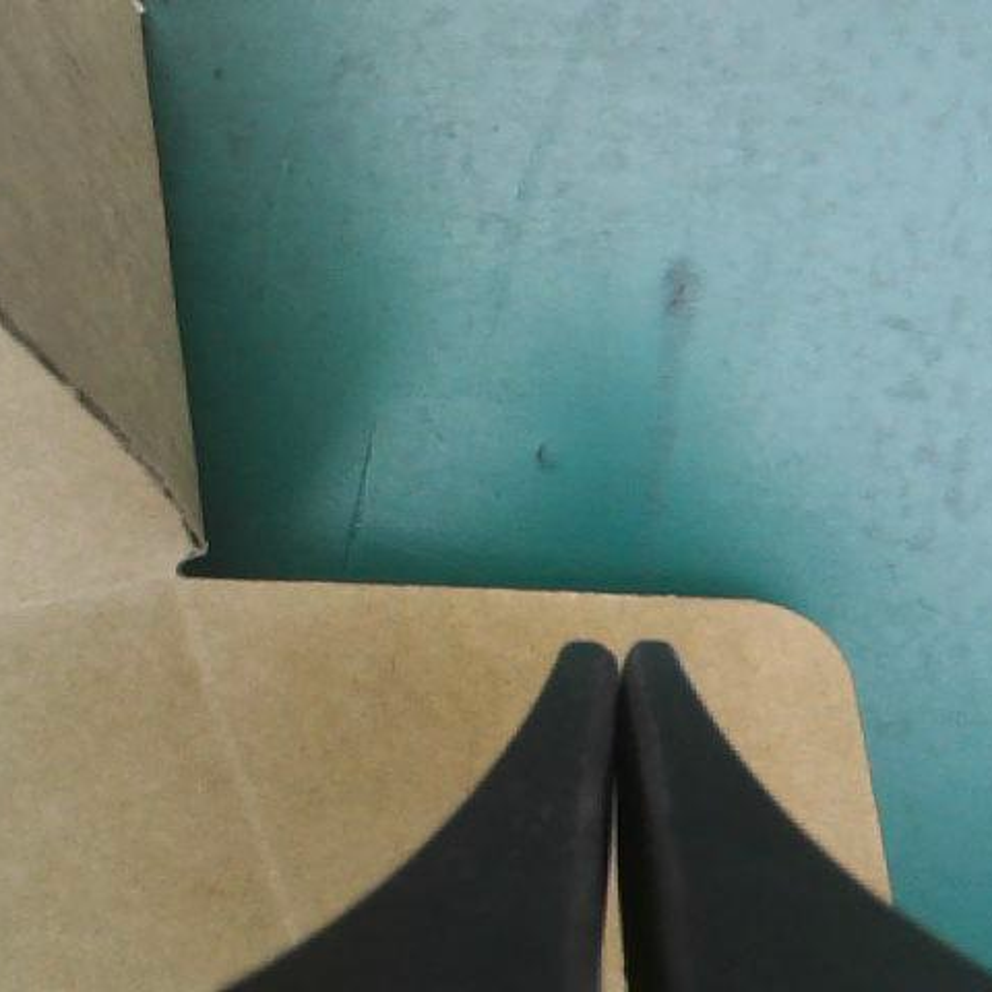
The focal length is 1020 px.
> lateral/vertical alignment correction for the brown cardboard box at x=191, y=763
Left: 0.068 m, down: 0.032 m
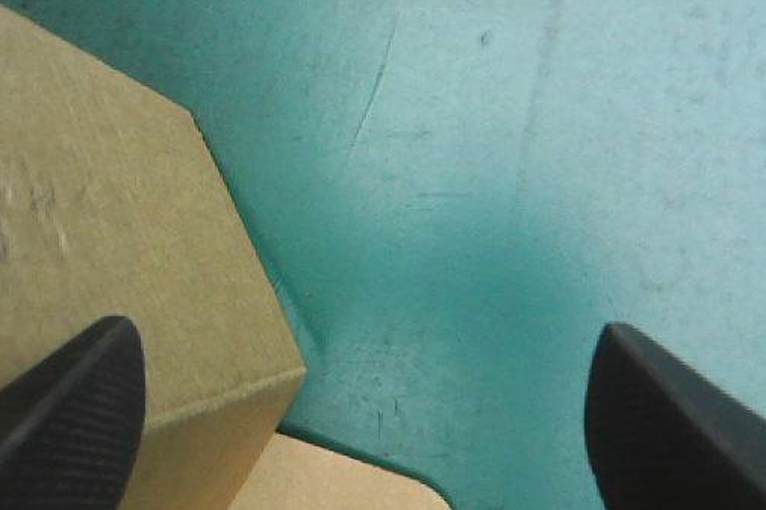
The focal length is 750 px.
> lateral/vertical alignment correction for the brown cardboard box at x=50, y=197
Left: 0.062 m, up: 0.017 m
